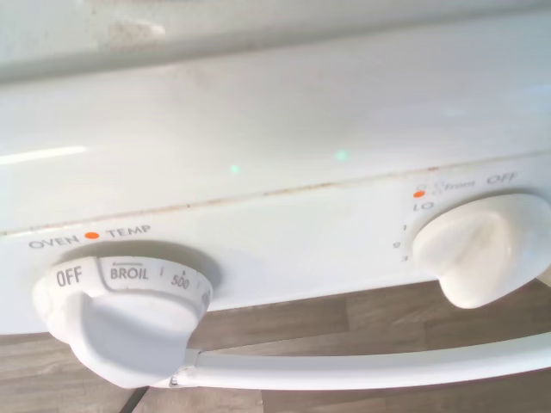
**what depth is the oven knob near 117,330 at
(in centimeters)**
16.6 centimeters

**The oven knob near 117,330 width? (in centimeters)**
3.7 centimeters

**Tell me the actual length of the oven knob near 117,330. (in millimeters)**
55 millimeters

